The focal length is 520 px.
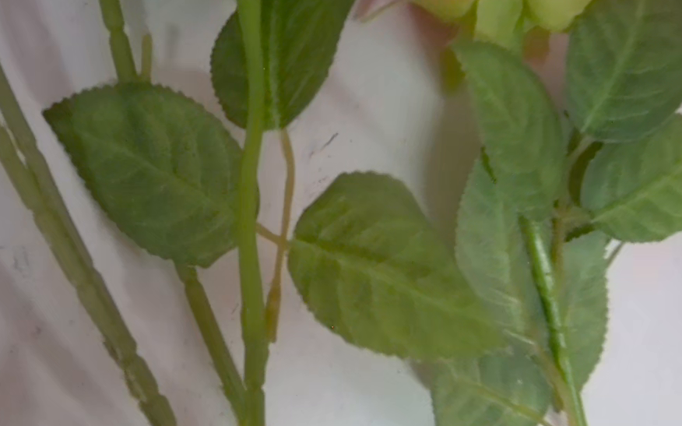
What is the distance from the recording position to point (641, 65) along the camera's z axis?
16.7 cm

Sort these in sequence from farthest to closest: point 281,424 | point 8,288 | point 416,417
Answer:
1. point 416,417
2. point 281,424
3. point 8,288

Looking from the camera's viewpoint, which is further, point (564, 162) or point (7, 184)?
point (564, 162)

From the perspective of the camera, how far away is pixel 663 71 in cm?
16.9

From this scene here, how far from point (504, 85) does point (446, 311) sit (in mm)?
75

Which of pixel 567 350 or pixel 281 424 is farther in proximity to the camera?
pixel 567 350

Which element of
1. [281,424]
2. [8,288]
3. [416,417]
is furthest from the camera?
[416,417]

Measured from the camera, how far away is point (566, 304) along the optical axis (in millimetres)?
161

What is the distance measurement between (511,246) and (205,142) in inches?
3.56

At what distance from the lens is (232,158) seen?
118 millimetres

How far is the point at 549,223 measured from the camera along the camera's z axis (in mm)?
159

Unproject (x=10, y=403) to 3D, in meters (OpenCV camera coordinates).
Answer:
(-0.073, 0.039, 0.107)

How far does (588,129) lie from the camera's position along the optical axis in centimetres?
16.3

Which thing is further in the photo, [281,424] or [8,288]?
[281,424]

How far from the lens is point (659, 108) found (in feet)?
0.549

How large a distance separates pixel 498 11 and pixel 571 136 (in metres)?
0.042

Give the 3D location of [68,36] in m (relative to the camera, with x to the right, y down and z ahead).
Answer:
(-0.065, -0.038, 0.128)

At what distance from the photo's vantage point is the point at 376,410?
150mm

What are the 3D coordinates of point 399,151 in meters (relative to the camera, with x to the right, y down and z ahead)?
(0.018, -0.017, 0.169)

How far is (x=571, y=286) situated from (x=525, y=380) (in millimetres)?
31

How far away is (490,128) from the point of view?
5.85 inches

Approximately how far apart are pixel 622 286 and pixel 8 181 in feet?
0.691

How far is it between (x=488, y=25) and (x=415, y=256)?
77mm
